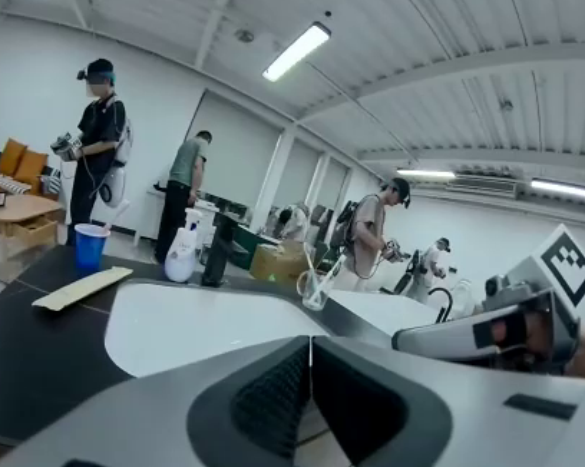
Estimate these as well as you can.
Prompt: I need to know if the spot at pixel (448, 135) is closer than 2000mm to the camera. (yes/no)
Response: no

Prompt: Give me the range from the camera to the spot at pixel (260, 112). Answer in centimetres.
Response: 360.6cm

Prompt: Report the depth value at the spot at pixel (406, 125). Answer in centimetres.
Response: 292.7cm

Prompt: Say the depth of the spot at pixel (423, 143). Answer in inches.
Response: 127.9in

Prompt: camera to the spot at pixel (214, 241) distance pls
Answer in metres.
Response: 0.548m

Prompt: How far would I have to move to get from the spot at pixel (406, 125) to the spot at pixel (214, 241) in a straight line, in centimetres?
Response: 353.9cm

